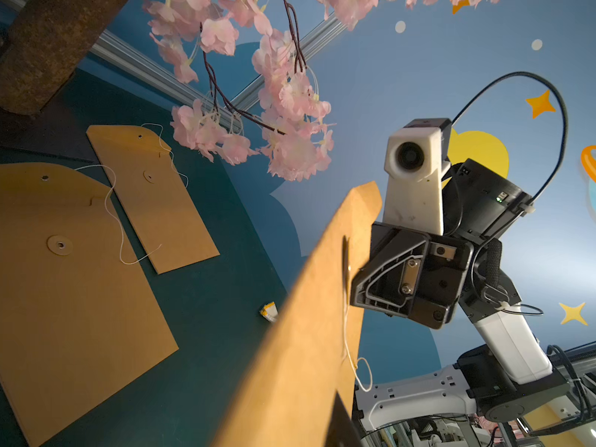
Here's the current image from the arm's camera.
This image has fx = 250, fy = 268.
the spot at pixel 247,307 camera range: 54 centimeters
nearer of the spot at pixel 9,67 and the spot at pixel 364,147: the spot at pixel 9,67
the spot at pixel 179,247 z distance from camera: 44 centimeters
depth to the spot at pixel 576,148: 60 centimeters
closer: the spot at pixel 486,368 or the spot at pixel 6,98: the spot at pixel 6,98
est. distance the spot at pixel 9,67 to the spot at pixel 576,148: 100 centimeters
